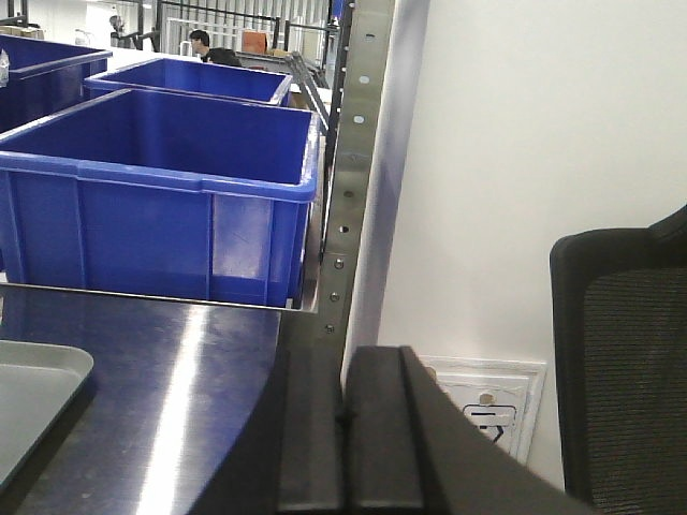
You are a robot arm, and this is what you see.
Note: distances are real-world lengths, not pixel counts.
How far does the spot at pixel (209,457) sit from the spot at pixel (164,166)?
Looks like 69.1 cm.
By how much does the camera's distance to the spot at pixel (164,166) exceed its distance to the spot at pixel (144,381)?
The spot at pixel (164,166) is 51.8 cm farther back.
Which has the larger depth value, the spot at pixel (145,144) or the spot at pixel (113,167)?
The spot at pixel (145,144) is further away.
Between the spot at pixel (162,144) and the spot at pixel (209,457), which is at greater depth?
The more distant is the spot at pixel (162,144).
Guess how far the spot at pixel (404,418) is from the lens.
Estimated at 9.0 cm.
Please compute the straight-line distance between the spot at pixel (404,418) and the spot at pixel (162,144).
Best guess: 92.6 cm.
